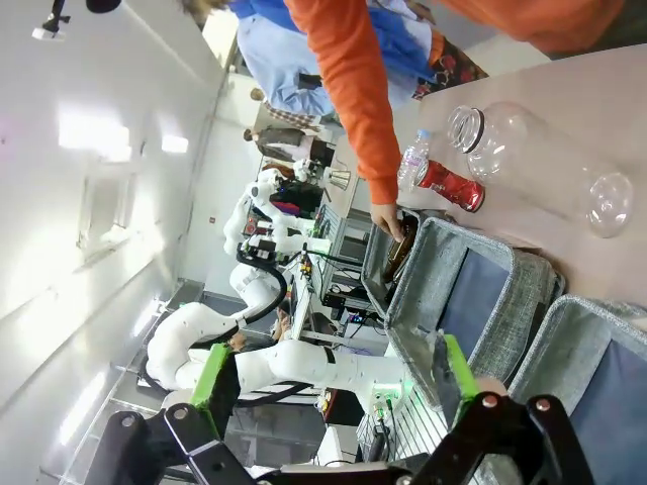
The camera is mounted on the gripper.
Operator: The point at (189,225) nearer to the lens than the point at (595,18)?
Robot: No
Operator: Depth to the point at (111,39), please. Roughly is fine.
Robot: The point at (111,39) sits 2.3 m from the camera.
Operator: Measure the point at (189,225) to the point at (111,39), straight line. Roughly is fine.
Robot: Going straight from the point at (189,225) to the point at (111,39) covers 3.1 m.
